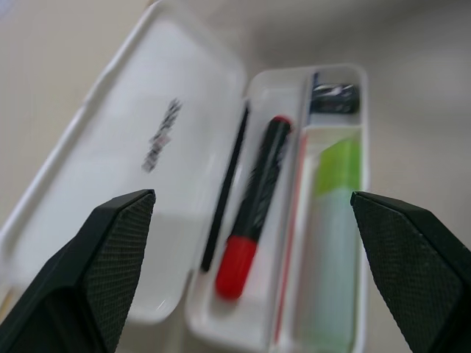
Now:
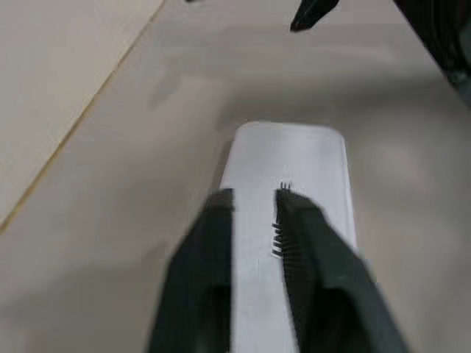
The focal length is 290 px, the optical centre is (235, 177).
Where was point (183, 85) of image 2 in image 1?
hidden
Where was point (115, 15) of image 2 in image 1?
out of view
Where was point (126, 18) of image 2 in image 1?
out of view
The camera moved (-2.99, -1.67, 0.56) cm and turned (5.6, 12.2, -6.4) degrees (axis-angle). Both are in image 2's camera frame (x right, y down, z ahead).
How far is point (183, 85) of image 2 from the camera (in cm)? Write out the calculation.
Match in image 1: hidden, so can't triangulate
Estimated depth ≈ 27.7 cm
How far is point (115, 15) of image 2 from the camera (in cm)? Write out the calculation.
Match in image 1: out of view, so can't triangulate
Estimated depth ≈ 31.8 cm
